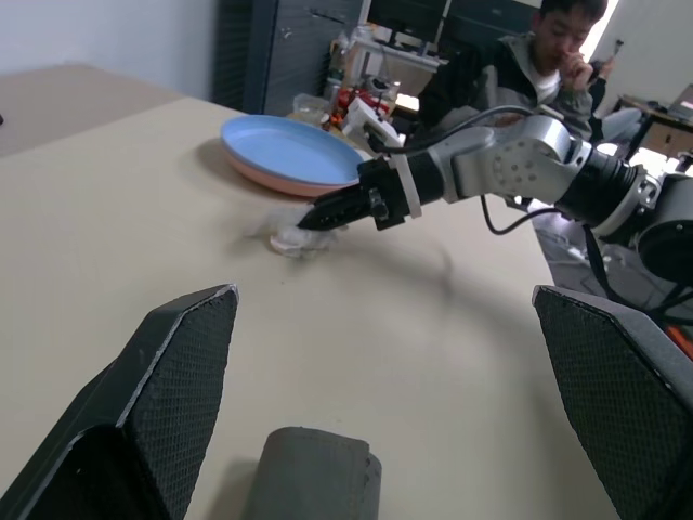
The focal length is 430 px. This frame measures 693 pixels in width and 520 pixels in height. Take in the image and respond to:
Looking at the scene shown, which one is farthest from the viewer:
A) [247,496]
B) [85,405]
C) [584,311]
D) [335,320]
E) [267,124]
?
[267,124]

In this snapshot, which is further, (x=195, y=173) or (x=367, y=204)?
(x=195, y=173)

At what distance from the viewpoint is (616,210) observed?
0.34 m

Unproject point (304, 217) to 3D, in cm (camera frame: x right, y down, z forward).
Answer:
(-4.1, -4.3, 40.6)

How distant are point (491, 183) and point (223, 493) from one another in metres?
0.31

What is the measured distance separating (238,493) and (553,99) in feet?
4.30

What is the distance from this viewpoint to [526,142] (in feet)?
1.13

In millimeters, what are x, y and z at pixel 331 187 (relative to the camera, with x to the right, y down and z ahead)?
(-19, -87, 495)

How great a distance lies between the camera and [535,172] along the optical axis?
35.3 cm

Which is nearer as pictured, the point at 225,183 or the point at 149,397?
the point at 149,397

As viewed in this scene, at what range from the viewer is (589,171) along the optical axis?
34.1cm

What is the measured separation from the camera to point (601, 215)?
34.9 cm

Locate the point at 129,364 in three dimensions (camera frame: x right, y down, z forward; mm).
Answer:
(-34, 16, 66)

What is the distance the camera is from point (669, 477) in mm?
61

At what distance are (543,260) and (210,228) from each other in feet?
1.29

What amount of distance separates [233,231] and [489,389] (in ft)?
0.88

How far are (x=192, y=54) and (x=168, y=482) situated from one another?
1.14 m

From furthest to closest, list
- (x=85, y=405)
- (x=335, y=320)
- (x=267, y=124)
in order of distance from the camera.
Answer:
1. (x=267, y=124)
2. (x=335, y=320)
3. (x=85, y=405)

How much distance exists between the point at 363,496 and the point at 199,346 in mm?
153

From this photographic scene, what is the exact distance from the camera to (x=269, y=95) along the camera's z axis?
1.11 m

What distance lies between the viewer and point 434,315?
0.38 meters

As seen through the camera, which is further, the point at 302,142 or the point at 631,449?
the point at 302,142

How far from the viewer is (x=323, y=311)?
34.9cm
